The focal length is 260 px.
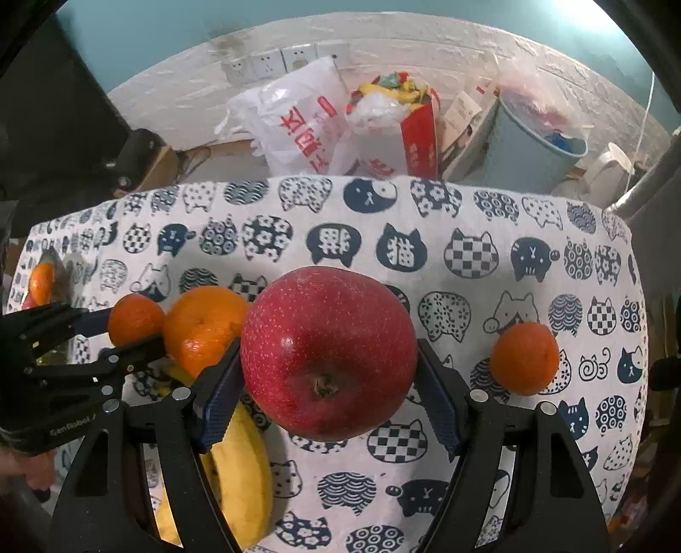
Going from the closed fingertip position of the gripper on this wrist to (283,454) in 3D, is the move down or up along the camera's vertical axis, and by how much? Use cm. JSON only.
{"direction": "down", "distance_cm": 8.8}

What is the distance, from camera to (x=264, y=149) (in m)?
0.576

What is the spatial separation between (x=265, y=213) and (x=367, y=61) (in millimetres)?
554

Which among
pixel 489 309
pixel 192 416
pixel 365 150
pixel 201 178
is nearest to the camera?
pixel 192 416

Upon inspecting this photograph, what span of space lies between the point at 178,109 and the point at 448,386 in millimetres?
953

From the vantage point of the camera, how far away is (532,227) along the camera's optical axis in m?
0.152

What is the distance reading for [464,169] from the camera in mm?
577

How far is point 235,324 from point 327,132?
54.7 cm

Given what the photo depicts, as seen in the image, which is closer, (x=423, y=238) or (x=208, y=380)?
(x=208, y=380)

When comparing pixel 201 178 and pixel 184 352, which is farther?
pixel 201 178

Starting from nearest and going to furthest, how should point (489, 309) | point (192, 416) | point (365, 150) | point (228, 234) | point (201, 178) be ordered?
point (192, 416) → point (489, 309) → point (228, 234) → point (365, 150) → point (201, 178)

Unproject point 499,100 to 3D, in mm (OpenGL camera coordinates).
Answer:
(358, 368, -373)

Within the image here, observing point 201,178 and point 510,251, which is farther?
point 201,178

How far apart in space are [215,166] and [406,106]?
2.184 feet

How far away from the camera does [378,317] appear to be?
0.081m

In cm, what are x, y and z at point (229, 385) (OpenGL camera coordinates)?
(-3.6, -4.0, -8.5)

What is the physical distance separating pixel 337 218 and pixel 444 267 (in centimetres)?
8.5

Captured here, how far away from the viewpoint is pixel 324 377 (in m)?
0.074

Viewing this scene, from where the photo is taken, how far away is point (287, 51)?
46.0 cm

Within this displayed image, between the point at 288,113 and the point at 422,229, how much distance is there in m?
0.476

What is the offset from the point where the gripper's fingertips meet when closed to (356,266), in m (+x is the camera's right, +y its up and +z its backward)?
(0.018, 0.043, -0.052)

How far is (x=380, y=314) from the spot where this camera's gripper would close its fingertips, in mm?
55

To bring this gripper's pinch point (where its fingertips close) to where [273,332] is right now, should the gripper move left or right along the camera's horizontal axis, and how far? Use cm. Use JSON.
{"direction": "left", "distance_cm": 1.9}

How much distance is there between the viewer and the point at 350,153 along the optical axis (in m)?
0.626

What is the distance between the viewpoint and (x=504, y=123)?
38.8 centimetres

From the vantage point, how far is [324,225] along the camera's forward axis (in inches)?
7.46

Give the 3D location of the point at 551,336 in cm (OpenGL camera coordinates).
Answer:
(13.4, -3.7, -11.3)
